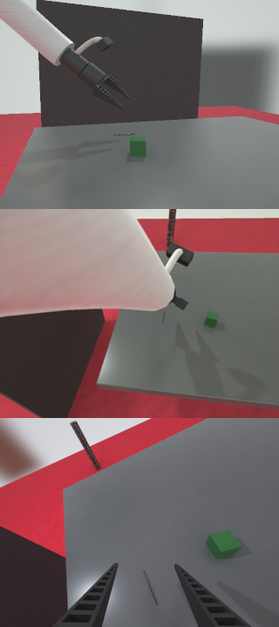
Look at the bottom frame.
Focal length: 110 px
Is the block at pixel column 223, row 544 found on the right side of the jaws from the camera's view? yes
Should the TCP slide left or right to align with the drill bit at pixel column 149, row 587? right
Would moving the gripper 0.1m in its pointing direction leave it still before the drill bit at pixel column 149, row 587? no
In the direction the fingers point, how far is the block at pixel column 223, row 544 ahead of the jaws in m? 0.051m
